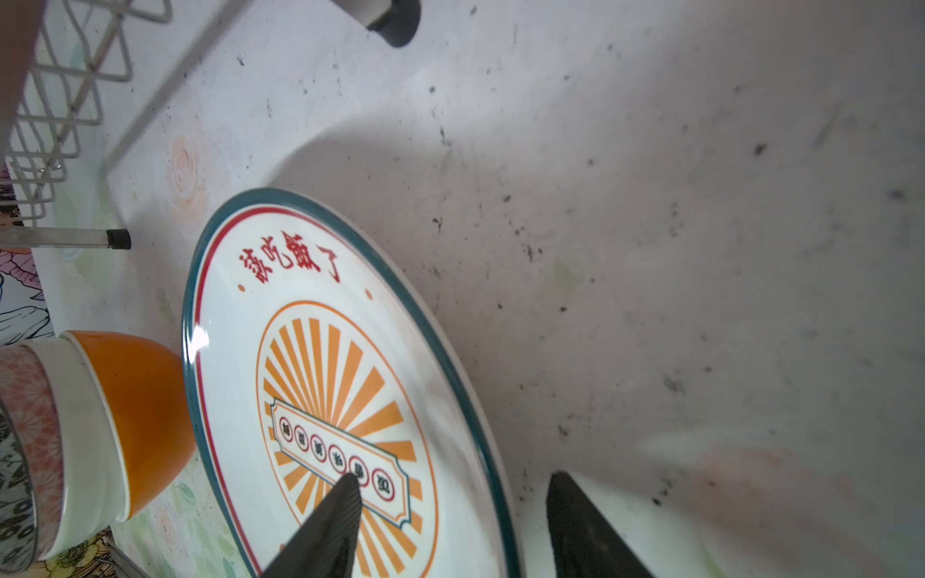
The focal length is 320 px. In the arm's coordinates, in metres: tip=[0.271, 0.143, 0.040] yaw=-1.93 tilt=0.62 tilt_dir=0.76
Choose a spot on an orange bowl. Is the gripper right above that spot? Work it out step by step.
Orange bowl: at (135, 400)
Spot straight below the gripper: (463, 475)
Offset right in the image ≈ -0.197 m
Offset up in the image ≈ -0.018 m, after correcting for the viewing angle (in raw pixels, the point is above the landing spot)
Image right, in the arm's axes = (cos(yaw), sin(yaw)) = (cos(-1.93), sin(-1.93)) = (-0.352, -0.936)
Image up, in the arm's axes = (-sin(yaw), cos(yaw)) = (0.936, -0.352)
Move = offset right × image right + offset up × image up = -0.197 × (-0.352, -0.936) + (-0.018) × (0.936, -0.352) = (0.052, 0.191) m
New position = tip + move = (0.271, 0.143) + (0.052, 0.191) = (0.323, 0.334) m
Distance to move = √(0.052² + 0.191²) = 0.198 m
Lined up (within 0.02 m)? 0.198 ≥ 0.02, so no
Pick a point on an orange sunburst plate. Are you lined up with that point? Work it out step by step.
Orange sunburst plate: at (321, 350)
Spot straight below the gripper: (463, 475)
Offset right in the image ≈ -0.073 m
Offset up in the image ≈ 0.023 m
Image right, in the arm's axes = (cos(yaw), sin(yaw)) = (cos(-1.93), sin(-1.93)) = (-0.352, -0.936)
Image up, in the arm's axes = (-sin(yaw), cos(yaw)) = (0.936, -0.352)
Move = offset right × image right + offset up × image up = -0.073 × (-0.352, -0.936) + 0.023 × (0.936, -0.352) = (0.047, 0.060) m
New position = tip + move = (0.271, 0.143) + (0.047, 0.060) = (0.318, 0.203) m
Distance to move = √(0.047² + 0.060²) = 0.076 m
Lined up (within 0.02 m)? 0.076 ≥ 0.02, so no
